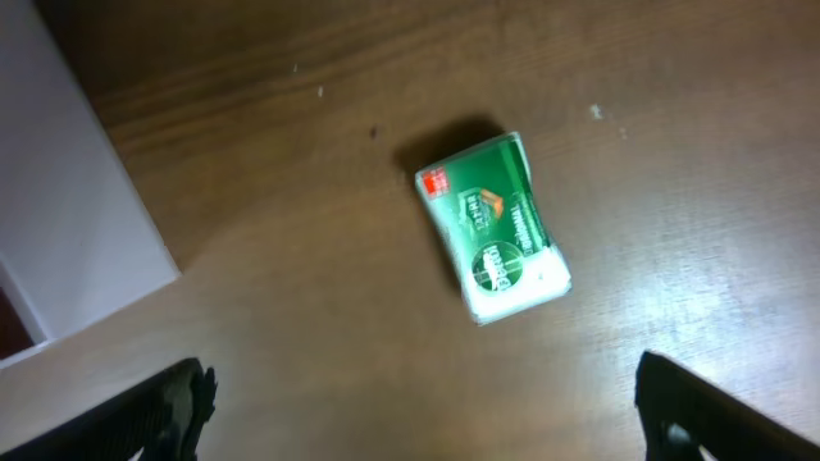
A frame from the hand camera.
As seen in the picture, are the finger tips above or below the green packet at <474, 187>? Below
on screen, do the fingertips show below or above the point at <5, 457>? Above
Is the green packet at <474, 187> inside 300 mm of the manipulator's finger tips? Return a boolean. True
